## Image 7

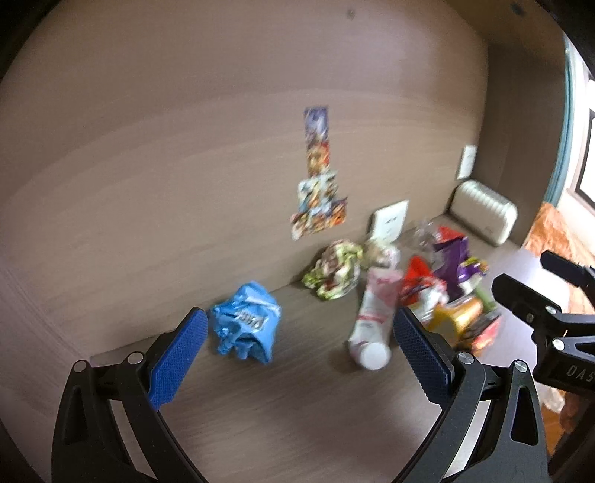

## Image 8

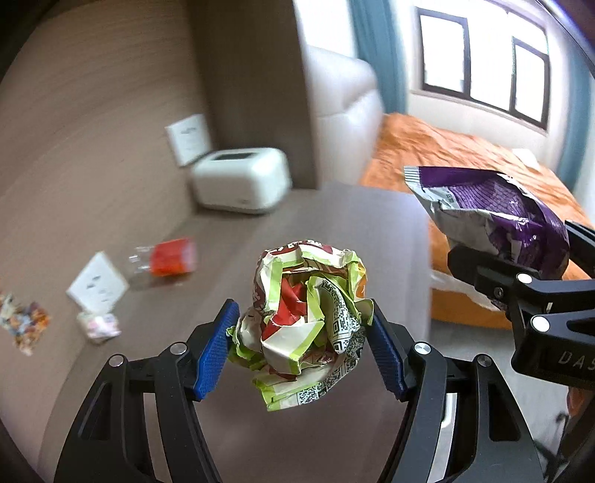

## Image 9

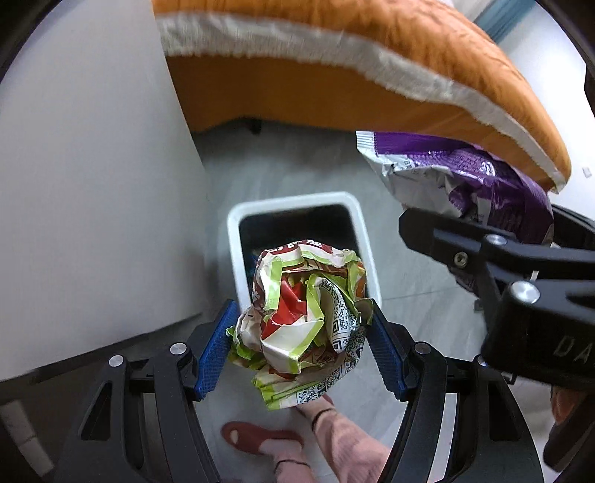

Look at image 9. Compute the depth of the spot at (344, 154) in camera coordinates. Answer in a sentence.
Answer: It's about 72.2 cm away.
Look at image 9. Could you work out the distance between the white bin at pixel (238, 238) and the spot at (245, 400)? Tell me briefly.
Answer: About 49.5 cm.
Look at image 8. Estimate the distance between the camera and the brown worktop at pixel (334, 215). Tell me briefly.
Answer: Somewhere near 37.3 cm.
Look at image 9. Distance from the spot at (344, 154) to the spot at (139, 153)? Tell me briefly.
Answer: Estimated: 66.9 cm.
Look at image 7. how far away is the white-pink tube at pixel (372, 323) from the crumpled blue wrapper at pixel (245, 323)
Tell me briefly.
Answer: roughly 16.4 cm
